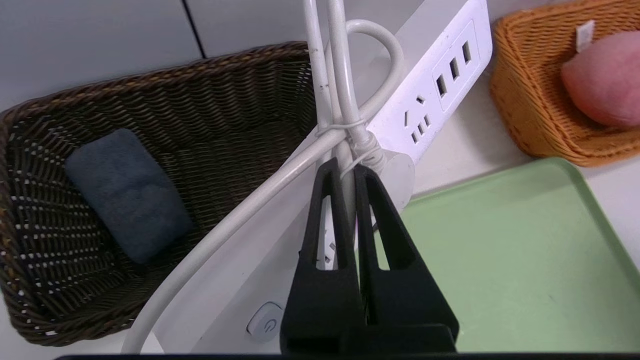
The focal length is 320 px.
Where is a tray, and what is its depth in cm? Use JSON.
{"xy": [524, 260], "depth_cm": 37.6}
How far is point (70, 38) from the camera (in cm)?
23.8
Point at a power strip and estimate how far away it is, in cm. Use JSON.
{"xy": [435, 85], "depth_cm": 20.6}
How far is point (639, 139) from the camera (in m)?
0.36
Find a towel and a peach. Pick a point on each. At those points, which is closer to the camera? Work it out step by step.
Towel: pixel (127, 192), depth ≈ 28.9 cm
Peach: pixel (605, 79), depth ≈ 40.4 cm
Comparison: 28.9 < 40.4
Closer to the camera: towel
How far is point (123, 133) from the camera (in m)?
0.30
